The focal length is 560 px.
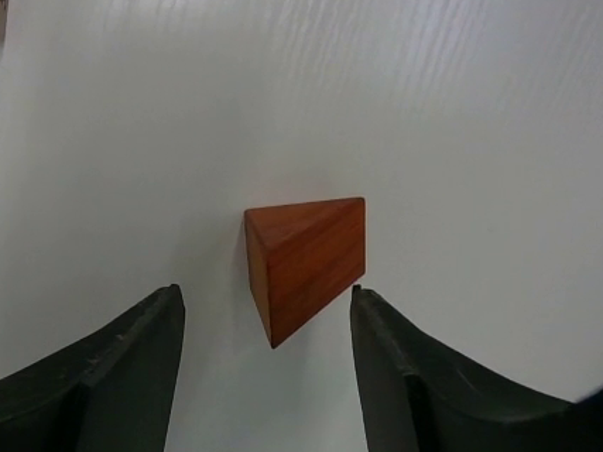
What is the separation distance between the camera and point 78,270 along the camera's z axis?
0.174m

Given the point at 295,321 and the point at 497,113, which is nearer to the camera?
the point at 295,321

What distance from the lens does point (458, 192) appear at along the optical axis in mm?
198

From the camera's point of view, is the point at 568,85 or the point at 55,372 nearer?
the point at 55,372

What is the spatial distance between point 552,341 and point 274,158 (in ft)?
0.464

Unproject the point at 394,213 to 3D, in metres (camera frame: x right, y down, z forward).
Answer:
(0.032, -0.004, 0.195)

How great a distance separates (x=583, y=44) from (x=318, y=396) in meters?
0.158

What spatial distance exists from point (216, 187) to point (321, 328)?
0.065 meters

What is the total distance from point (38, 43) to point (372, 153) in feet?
0.348

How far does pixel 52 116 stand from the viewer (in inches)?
6.27

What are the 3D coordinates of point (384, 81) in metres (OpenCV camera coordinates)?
(0.027, -0.047, 0.180)

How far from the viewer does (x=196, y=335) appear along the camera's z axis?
191 millimetres

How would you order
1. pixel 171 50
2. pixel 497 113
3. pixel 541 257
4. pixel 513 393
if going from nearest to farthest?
pixel 513 393 → pixel 171 50 → pixel 497 113 → pixel 541 257

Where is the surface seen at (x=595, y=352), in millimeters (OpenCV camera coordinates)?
(125, 54, 237)

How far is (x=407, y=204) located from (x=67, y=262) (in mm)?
115

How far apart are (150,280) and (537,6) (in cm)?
15.6

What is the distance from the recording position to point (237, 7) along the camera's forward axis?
6.40 inches

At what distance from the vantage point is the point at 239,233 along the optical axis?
0.183 meters

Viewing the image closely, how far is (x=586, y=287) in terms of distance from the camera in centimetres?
22.5

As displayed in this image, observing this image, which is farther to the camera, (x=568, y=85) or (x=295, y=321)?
(x=568, y=85)

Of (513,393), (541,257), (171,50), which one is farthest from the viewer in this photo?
(541,257)

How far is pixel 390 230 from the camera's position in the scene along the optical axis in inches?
7.73

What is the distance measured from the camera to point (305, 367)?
205 mm
